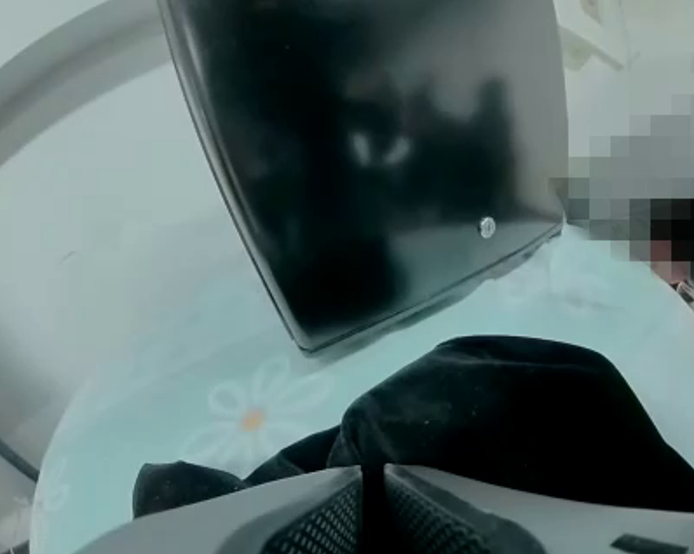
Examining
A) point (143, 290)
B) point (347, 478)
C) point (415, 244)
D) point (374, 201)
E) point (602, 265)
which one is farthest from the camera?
point (143, 290)

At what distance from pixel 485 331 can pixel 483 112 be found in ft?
0.659

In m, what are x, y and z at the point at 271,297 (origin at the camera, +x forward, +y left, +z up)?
(0.215, 0.063, -0.015)

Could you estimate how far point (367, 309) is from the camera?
226mm

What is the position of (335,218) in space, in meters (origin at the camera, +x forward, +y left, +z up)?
(0.193, 0.008, 0.042)

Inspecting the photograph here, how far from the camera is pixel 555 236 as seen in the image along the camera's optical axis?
1.104 ft

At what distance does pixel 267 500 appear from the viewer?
6.1 cm

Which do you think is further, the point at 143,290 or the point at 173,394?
the point at 143,290

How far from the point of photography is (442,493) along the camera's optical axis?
62 millimetres

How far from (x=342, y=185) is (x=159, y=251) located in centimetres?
68.6

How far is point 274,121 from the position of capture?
15.9 centimetres

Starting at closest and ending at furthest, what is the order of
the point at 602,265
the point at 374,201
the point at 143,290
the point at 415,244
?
the point at 374,201 < the point at 415,244 < the point at 602,265 < the point at 143,290

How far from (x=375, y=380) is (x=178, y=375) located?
266mm

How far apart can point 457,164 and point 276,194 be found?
5.88 inches

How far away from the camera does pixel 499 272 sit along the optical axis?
0.948ft

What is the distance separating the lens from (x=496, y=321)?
0.757ft

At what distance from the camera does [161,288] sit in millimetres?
675

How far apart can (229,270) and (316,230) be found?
0.487m

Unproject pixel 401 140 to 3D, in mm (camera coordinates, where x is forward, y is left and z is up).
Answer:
(189, -39, 103)

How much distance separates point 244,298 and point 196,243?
368 millimetres

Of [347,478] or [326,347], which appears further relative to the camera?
[326,347]

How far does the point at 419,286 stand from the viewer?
23.7cm

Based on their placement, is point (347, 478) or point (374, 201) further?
point (374, 201)
